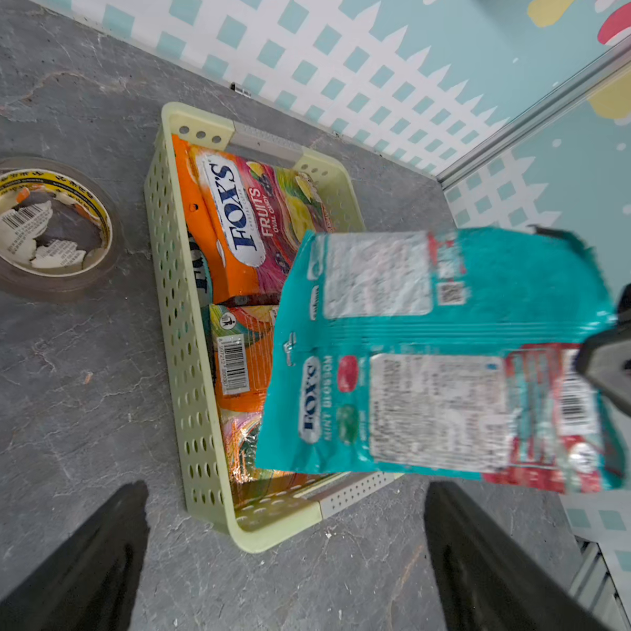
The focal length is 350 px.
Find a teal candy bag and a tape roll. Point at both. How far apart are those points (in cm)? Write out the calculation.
Teal candy bag: pixel (433, 332), depth: about 17.2 cm
Tape roll: pixel (16, 274), depth: about 23.1 cm
Gap in the image plane: about 24.9 cm
Depth gap = 23.1 - 17.2 = 5.9 cm
Straight-line distance = sqrt(gap in the image plane^2 + depth gap^2) = sqrt(24.9^2 + 5.9^2) = 25.6 cm
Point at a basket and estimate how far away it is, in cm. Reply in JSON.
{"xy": [282, 514], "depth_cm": 21.9}
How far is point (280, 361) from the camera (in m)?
0.198
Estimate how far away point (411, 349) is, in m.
0.173
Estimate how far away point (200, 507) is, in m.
0.234
